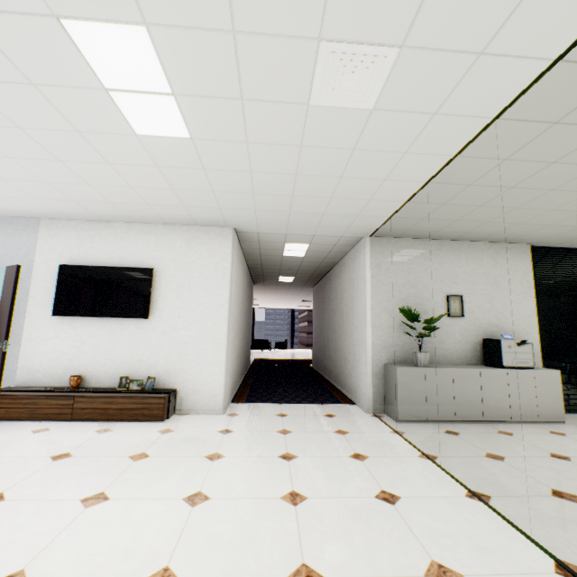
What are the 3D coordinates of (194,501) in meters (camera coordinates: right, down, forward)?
(-0.71, 1.61, 2.17)

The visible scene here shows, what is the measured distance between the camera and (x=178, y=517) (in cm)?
199

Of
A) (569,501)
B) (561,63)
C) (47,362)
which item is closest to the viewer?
(561,63)

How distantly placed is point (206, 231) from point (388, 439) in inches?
159

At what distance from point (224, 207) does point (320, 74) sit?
246 cm

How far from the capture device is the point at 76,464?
2703mm

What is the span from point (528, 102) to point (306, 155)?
1.75 meters

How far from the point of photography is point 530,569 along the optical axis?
1.62 meters

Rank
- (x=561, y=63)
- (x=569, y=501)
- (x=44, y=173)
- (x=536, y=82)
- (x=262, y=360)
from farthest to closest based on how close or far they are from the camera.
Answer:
(x=262, y=360) → (x=44, y=173) → (x=569, y=501) → (x=536, y=82) → (x=561, y=63)

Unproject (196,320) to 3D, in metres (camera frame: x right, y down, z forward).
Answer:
(-1.47, 0.51, 4.62)

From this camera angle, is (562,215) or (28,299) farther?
(28,299)

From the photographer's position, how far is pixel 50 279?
4.57 metres

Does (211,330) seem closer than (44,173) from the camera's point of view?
No

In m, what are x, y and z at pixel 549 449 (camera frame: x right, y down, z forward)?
(3.06, 1.89, 3.38)

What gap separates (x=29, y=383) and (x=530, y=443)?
273 inches

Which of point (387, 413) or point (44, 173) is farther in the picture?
point (387, 413)

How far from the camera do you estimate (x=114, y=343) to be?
4492 millimetres

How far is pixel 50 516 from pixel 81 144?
3.06 meters

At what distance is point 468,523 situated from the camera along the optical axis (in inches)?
79.0

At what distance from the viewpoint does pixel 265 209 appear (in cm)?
413

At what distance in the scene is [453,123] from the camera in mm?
2354

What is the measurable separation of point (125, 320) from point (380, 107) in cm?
445

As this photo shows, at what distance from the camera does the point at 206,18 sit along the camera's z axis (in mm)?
1611
